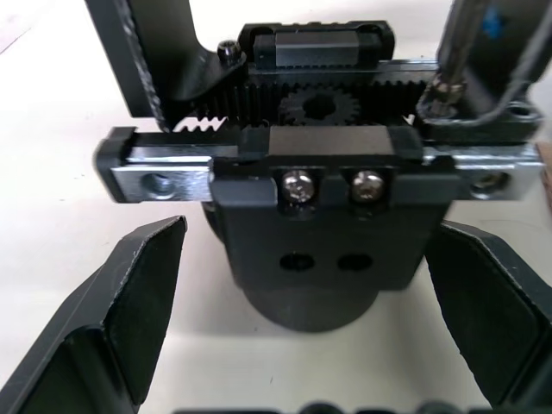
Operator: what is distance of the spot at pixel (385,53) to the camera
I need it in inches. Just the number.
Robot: 3.2
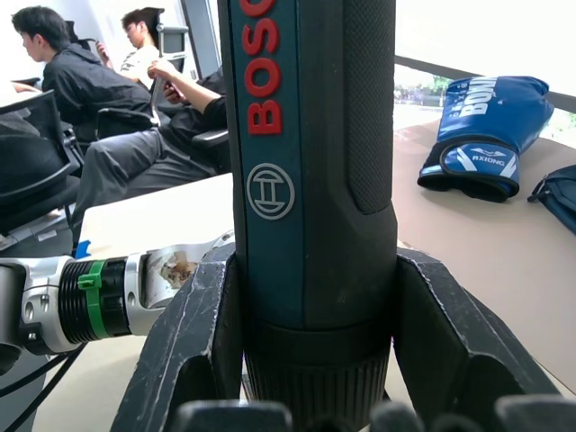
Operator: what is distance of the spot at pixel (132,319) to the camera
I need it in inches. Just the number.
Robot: 9.2
